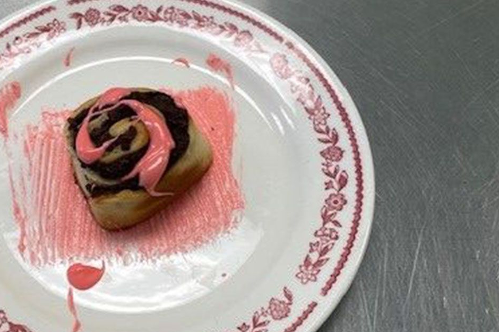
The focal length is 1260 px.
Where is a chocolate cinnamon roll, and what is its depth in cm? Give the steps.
Location: (135, 153)
Edges: (78, 185), (192, 120)
Span in the image = √((192 - 78)² + (185 - 120)²) = 131 px
Real span ≈ 6.2 cm
Distance = focal length · real span / span in the image = 1260 · 6.2 / 131 = 59.6 cm
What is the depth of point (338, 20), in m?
0.703
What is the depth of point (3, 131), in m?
0.624
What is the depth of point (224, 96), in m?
0.636
